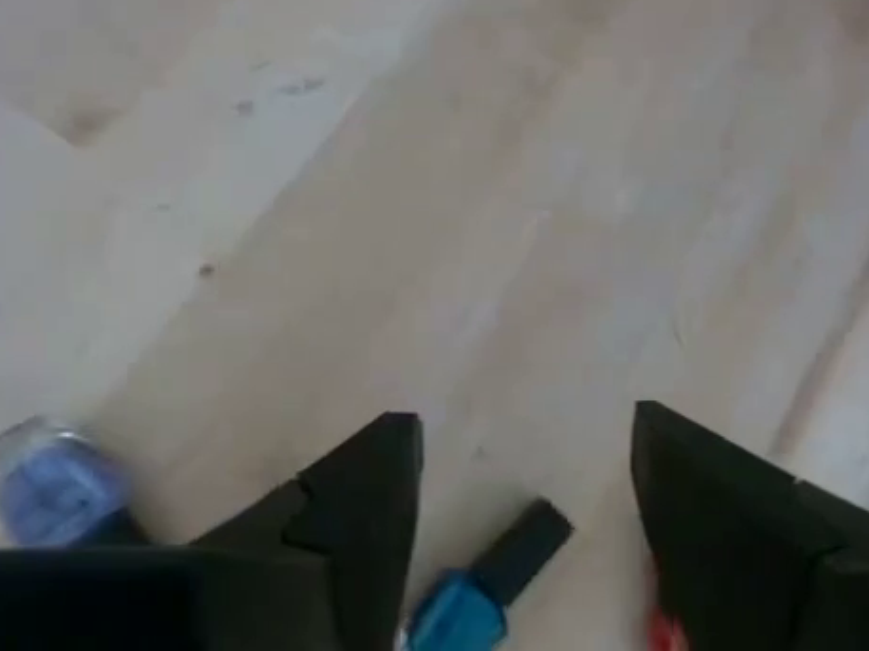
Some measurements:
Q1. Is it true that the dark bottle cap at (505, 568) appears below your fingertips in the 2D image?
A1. Yes.

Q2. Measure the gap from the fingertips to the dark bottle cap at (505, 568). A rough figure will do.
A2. About 4 inches from the dark bottle cap at (505, 568).

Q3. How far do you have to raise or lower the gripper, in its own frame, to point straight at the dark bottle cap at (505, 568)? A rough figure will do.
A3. For the arm to point straight at the dark bottle cap at (505, 568), its up/down shift in the tool frame is 3 inches down.

